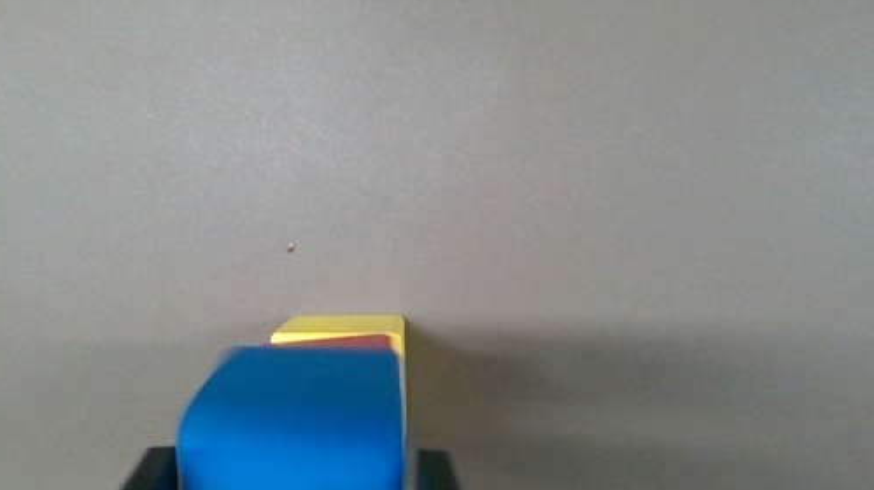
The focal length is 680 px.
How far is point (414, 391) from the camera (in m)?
0.294
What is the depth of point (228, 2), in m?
0.296
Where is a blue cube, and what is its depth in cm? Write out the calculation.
Pixel: (295, 483)
Edge pixels: (183, 486), (401, 486)
Apparent span = 401 − 183 = 218 px
Physical span ≈ 4.6 cm
Depth = focal length × physical span / apparent span = 680 × 4.6 / 218 = 14.3 cm
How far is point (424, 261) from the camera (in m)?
0.292
